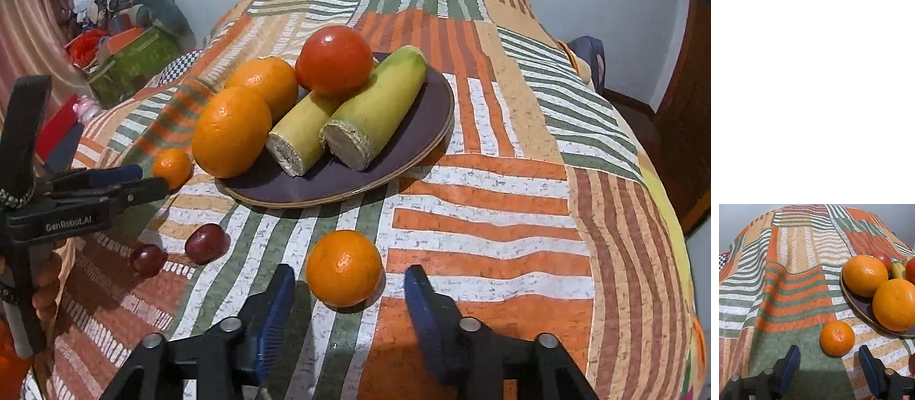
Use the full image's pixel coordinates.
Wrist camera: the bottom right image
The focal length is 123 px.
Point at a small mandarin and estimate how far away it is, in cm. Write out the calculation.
Location: (837, 338)
Opposite edges: (819, 336), (854, 340)
Apparent size = √((854 − 819)² + (340 − 336)²) = 35 px
Actual size ≈ 3.7 cm
Distance = focal length × actual size ÷ apparent size = 123 × 3.7 ÷ 35 = 13.0 cm
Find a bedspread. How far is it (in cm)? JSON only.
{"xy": [789, 287], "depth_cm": 19.0}
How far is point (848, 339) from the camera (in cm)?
12.2
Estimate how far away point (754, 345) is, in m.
0.114
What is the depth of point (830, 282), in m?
0.188
